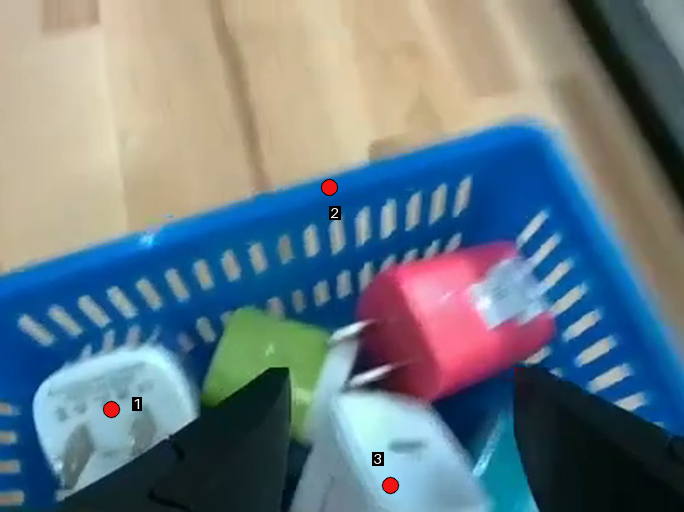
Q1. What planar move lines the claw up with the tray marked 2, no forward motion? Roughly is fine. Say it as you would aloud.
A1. Eighteen millimetres to the left, then thirty-five millimetres up

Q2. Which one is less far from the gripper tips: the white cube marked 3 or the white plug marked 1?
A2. The white cube

